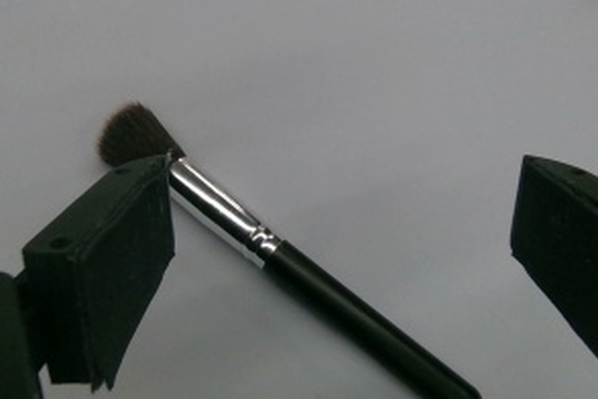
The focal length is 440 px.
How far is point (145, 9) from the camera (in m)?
0.21
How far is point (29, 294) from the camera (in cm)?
6.3
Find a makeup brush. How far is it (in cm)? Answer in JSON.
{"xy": [137, 139], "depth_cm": 15.7}
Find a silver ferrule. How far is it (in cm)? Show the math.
Pixel: (202, 198)
Opposite edges: (208, 227), (232, 197)
Size in pixels = √((232 - 208)² + (227 - 197)²) = 38 px
Actual size ≈ 1.3 cm
Distance = focal length · actual size / size in pixels = 440 · 1.3 / 38 = 15.1 cm
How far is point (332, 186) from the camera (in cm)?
16.6
